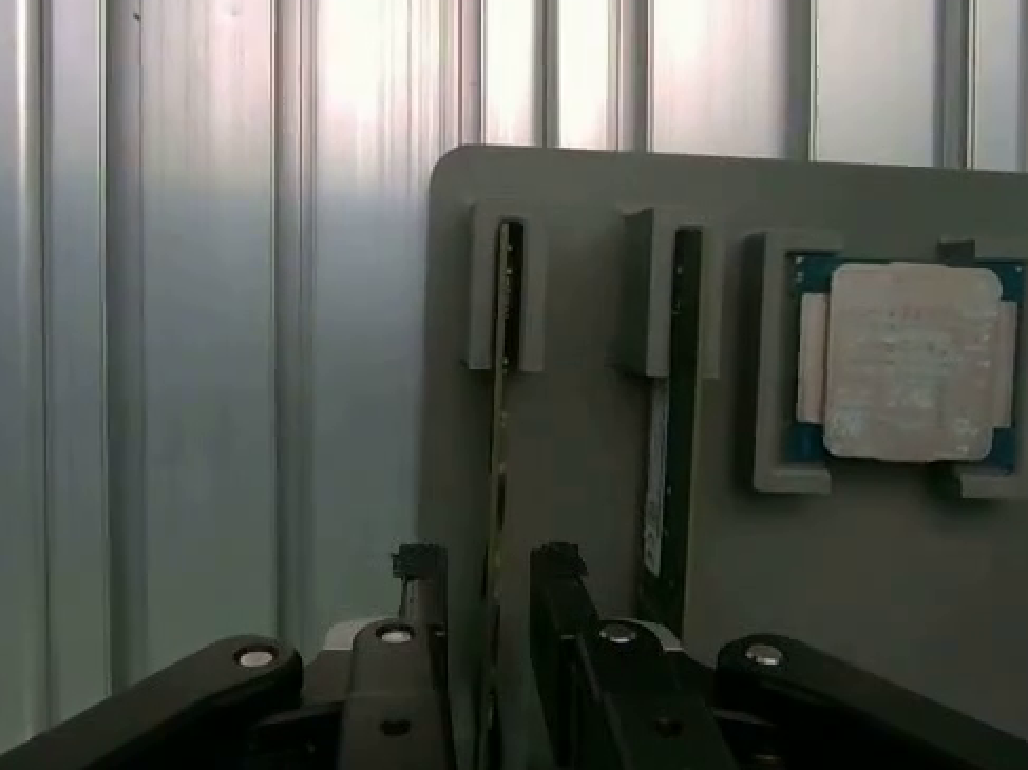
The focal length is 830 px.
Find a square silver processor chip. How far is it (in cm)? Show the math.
Pixel: (919, 332)
Edge pixels: (913, 460), (923, 264)
Span in pixels = sqrt((923 - 913)**2 + (460 - 264)**2) = 196 px
Real span ~ 4.3 cm
Depth = focal length * real span / span in pixels = 830 * 4.3 / 196 = 18.2 cm
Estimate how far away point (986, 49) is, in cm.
20.2
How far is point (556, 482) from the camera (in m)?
0.192
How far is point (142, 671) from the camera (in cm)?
19.8
